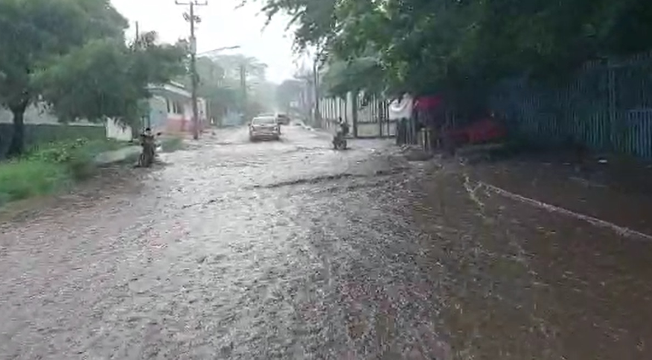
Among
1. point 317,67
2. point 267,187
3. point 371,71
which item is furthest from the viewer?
point 317,67

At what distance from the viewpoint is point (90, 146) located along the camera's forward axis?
2695 cm

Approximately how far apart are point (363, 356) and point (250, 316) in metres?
1.46

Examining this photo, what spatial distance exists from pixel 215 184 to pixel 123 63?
26.3 feet

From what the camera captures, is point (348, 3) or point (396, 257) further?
point (348, 3)

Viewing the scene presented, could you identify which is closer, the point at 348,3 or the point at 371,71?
the point at 348,3

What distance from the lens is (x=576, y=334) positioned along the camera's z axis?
5761mm

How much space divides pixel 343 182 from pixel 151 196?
12.9 feet

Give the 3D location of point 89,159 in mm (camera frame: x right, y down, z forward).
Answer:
(-6292, -553, 22695)

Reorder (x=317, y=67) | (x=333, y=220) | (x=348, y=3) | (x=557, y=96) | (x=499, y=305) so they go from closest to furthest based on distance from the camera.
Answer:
(x=499, y=305), (x=333, y=220), (x=348, y=3), (x=557, y=96), (x=317, y=67)

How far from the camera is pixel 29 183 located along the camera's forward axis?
55.0ft

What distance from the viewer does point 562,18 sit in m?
10.5

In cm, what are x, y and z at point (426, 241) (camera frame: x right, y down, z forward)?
(115, 71, 979)

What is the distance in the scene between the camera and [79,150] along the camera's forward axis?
23.1 m

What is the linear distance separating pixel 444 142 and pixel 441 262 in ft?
58.3

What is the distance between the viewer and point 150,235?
437 inches

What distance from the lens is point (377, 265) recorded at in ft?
27.6

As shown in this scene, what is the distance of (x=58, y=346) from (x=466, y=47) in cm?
968

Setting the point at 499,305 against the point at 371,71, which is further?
the point at 371,71

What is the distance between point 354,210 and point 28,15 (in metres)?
16.5

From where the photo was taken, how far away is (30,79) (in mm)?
25032

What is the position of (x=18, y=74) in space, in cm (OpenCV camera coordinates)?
(-923, -317, 2559)

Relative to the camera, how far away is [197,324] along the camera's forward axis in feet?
20.8
